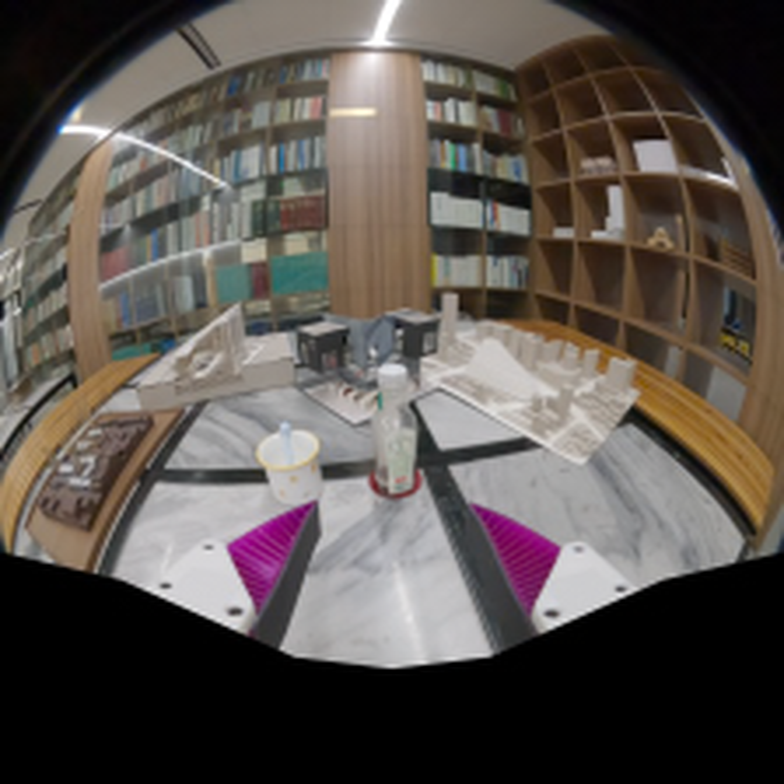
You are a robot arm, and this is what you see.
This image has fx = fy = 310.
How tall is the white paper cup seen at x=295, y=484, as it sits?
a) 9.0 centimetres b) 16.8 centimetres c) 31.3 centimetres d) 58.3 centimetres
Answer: a
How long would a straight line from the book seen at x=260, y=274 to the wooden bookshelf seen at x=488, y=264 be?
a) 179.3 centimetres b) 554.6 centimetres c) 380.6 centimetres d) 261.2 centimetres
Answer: a
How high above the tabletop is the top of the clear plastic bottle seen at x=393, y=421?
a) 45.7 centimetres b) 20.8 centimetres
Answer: b
